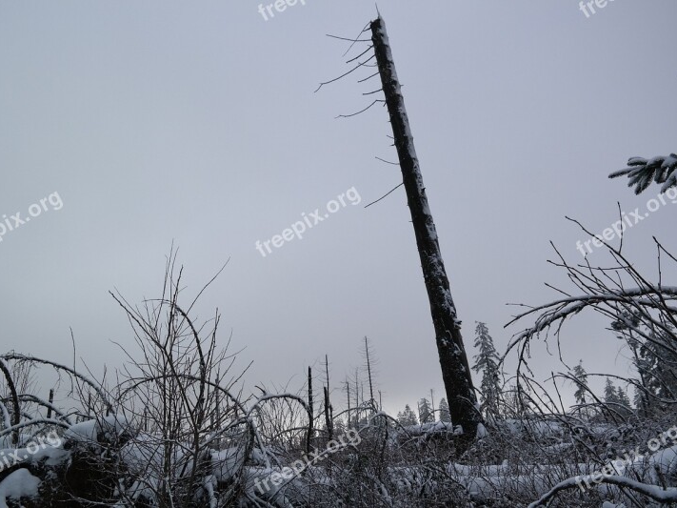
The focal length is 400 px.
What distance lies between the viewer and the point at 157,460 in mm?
2917

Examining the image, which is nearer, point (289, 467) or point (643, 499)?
point (643, 499)

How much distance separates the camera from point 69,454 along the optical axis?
122 inches

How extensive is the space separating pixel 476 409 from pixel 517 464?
2.20 metres

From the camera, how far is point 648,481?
243cm

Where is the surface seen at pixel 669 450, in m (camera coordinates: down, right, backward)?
(1.15, 1.94, -2.38)

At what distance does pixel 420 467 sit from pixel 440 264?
10.7ft

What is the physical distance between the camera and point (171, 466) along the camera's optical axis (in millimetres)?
2934

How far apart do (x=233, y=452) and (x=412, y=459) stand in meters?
1.73

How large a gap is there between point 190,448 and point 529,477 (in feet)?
7.98

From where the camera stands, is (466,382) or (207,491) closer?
(207,491)

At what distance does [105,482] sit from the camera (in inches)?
125

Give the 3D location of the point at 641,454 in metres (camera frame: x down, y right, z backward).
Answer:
(1.41, 2.14, -2.87)

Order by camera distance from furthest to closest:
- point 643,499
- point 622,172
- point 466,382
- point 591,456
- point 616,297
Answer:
point 466,382, point 622,172, point 591,456, point 643,499, point 616,297

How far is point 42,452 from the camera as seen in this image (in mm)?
3029

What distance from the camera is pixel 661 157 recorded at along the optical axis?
4043mm

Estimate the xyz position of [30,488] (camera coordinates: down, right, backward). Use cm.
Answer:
(168, -221, -285)

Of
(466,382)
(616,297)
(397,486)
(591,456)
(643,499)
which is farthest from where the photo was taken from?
(466,382)

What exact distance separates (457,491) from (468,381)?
2315mm

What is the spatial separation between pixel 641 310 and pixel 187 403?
2.74 meters

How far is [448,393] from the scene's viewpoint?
537cm

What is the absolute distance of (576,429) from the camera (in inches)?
154

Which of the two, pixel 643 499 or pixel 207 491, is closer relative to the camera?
pixel 643 499
